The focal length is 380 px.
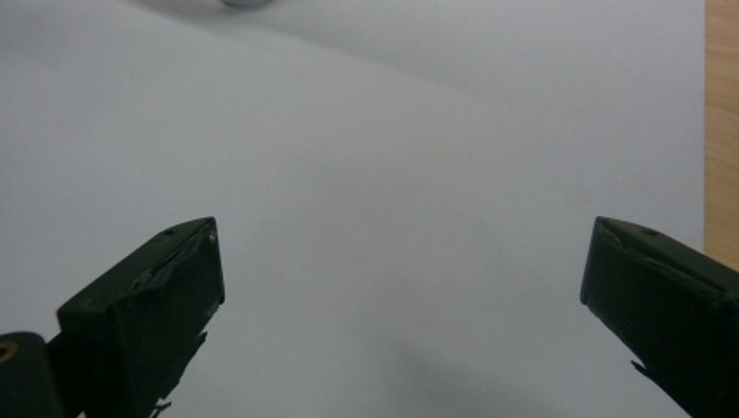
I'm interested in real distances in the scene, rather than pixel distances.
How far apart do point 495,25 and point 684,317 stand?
0.915 ft

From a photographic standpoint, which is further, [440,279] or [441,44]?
[441,44]

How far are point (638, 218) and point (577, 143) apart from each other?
54 millimetres

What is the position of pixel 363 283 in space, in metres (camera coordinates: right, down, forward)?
(-0.002, 0.033, 0.167)

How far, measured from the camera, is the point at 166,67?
0.243 metres

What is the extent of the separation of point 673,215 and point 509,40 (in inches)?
6.35

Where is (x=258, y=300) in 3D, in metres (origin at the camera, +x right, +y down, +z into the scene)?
(-0.046, 0.039, 0.160)

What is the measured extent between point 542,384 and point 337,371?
0.265 feet

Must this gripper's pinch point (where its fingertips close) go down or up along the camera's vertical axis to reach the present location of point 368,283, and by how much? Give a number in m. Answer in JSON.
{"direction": "down", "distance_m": 0.026}

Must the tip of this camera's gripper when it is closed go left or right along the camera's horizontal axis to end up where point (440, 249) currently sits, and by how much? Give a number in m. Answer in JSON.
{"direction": "right", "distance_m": 0.025}

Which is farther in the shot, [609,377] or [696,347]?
[609,377]

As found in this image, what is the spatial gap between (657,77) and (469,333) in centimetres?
23.9

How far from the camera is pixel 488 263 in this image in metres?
0.176

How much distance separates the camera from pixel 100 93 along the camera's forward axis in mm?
227

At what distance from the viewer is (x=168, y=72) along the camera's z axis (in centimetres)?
24.0

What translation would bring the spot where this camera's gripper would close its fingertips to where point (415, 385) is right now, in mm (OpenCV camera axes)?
(9, 62, 33)

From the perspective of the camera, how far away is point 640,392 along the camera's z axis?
0.485 feet

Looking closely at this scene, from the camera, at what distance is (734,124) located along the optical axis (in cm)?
23.8

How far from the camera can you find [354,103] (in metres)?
0.231

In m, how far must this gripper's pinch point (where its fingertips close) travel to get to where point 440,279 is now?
0.067

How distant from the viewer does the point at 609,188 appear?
0.203 m

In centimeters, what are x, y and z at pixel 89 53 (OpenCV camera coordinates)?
(-18.4, -10.3, 24.8)

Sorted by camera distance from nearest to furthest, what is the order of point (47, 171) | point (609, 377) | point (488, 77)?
1. point (609, 377)
2. point (47, 171)
3. point (488, 77)

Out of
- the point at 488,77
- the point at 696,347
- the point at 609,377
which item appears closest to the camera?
the point at 696,347

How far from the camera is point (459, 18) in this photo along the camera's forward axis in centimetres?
29.2

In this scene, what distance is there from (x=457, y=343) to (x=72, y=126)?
23.3 centimetres

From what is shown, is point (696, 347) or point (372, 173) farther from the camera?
point (372, 173)
